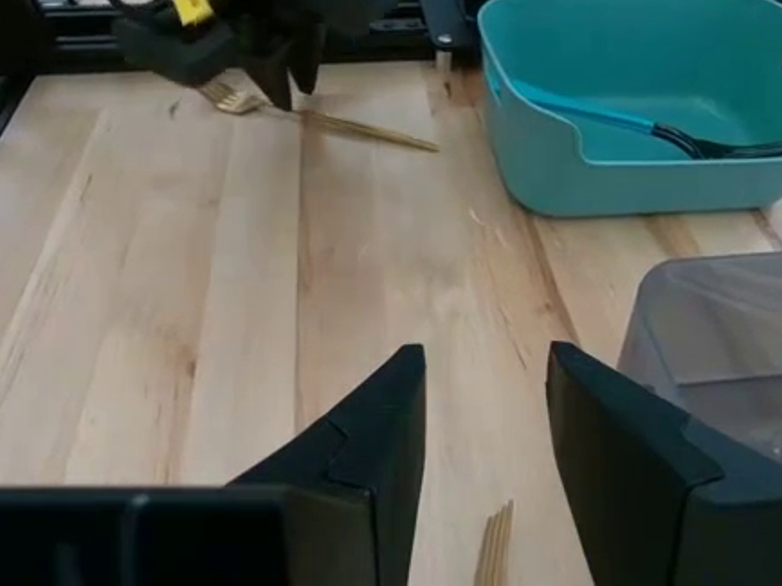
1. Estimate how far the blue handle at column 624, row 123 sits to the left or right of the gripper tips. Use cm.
Right 10.9 centimetres.
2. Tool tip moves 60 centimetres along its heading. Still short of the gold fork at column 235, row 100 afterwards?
No.
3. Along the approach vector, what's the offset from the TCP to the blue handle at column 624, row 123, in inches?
Approximately 11.4 inches.
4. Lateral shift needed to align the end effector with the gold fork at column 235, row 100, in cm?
Left 15.7 centimetres.
